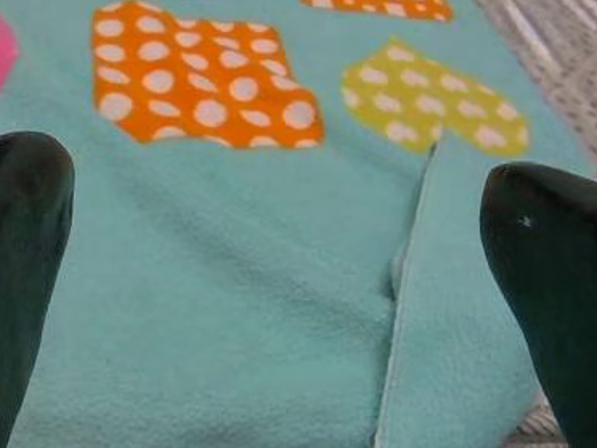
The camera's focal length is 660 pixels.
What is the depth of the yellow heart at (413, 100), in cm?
41.8
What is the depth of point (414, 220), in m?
0.321
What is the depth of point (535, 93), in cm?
46.5
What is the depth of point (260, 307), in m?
0.279
